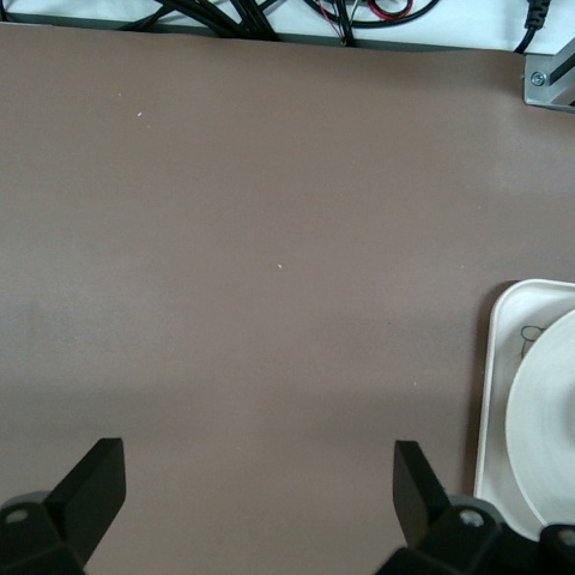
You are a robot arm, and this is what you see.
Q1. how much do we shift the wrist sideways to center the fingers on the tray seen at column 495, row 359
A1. 17.0 cm to the right

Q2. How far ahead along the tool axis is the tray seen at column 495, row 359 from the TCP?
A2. 19.3 cm

